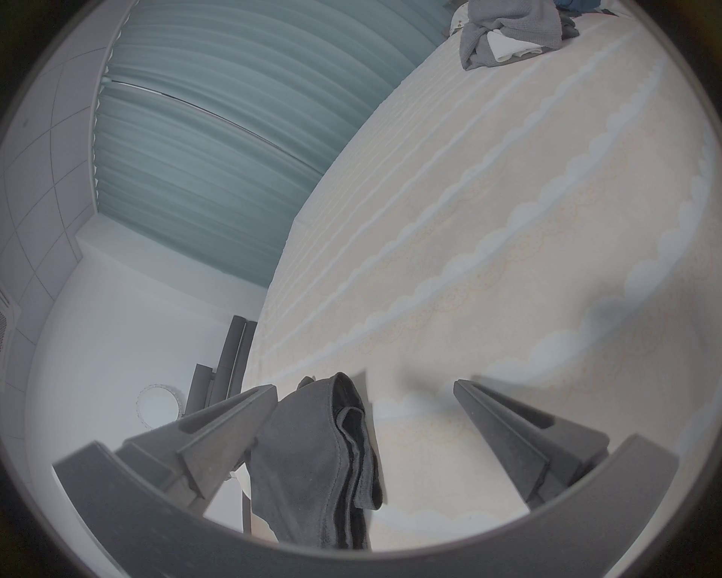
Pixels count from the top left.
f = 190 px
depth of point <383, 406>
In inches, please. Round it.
Roughly 5in.
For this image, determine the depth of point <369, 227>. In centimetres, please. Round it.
It's 26cm away.
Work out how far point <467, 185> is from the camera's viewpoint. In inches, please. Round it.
6in from the camera.
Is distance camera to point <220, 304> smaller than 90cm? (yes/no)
no
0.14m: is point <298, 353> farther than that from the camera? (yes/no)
yes
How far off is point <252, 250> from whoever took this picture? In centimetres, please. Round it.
I'd say 183cm.
